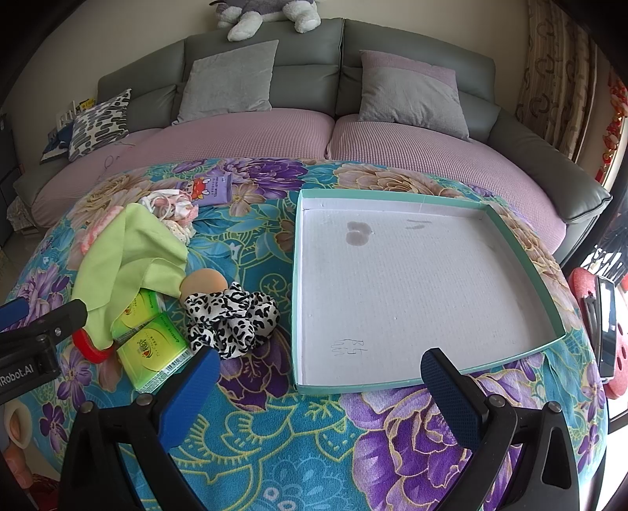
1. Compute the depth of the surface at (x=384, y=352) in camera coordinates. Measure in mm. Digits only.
189
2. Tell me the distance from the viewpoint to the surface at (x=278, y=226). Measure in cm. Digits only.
28.7
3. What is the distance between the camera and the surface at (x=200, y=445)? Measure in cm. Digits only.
13.4
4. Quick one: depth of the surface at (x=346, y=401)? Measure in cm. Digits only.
16.5
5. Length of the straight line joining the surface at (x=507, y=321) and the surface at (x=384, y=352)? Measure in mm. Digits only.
153
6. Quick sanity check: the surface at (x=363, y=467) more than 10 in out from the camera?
No
